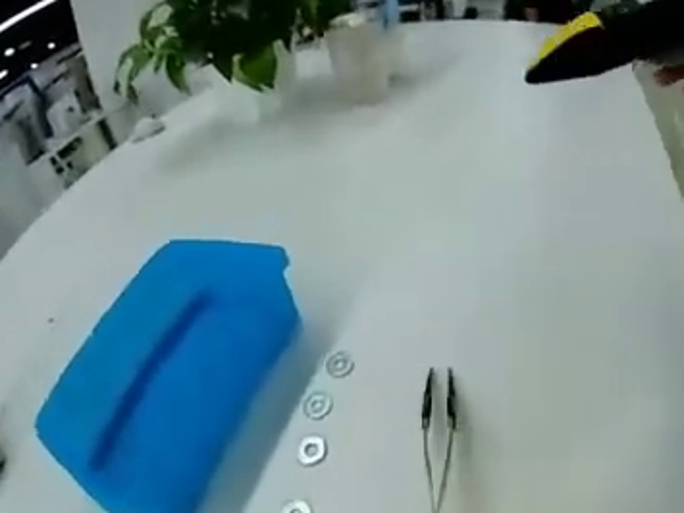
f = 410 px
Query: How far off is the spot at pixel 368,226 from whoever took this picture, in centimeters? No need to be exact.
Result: About 33 centimeters
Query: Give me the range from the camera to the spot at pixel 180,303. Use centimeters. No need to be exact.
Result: About 30 centimeters
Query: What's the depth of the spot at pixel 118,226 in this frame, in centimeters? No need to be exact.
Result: About 50 centimeters
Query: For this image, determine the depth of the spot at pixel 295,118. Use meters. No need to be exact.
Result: About 0.61 meters
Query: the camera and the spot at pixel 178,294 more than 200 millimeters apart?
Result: Yes
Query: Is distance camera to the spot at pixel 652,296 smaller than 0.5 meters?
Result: Yes
